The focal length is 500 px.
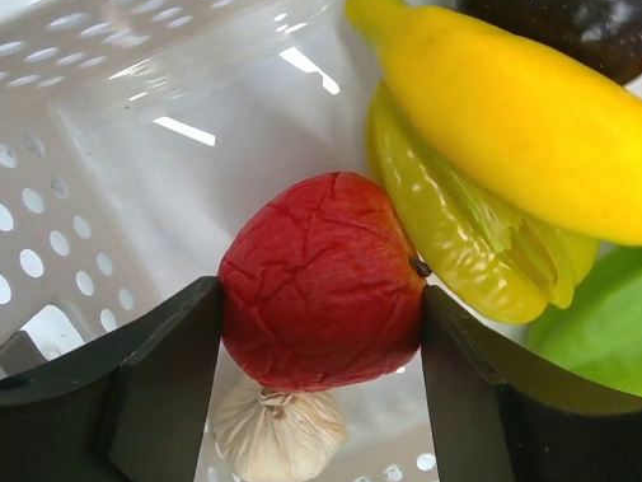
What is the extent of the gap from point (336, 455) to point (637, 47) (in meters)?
0.197

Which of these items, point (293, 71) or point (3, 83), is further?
point (293, 71)

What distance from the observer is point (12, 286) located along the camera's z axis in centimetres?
14.0

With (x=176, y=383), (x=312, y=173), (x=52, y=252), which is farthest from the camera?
(x=312, y=173)

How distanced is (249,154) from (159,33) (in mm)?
51

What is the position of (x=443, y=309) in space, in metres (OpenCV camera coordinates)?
(0.028, 0.015, 0.112)

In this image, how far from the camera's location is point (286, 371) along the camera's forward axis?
0.417ft

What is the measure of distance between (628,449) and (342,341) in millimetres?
94

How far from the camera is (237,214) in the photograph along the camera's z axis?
194 mm

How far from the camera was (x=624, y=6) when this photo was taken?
0.125 metres

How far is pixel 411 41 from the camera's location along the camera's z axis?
0.126 m

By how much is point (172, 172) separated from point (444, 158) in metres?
0.102

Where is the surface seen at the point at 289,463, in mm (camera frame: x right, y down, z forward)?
(-12, 82, 184)

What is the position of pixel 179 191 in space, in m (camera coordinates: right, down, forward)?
(-0.053, -0.019, 0.190)

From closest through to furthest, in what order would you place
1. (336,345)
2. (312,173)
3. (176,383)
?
(176,383) < (336,345) < (312,173)

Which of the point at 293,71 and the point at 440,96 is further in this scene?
the point at 293,71

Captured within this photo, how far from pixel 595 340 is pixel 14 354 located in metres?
0.188

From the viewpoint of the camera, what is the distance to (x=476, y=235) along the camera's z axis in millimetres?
152

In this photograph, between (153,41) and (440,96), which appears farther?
(153,41)

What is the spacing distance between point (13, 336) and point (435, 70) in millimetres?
131

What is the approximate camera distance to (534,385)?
0.236 ft

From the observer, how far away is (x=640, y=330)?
17.4 centimetres

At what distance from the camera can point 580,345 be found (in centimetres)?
18.1
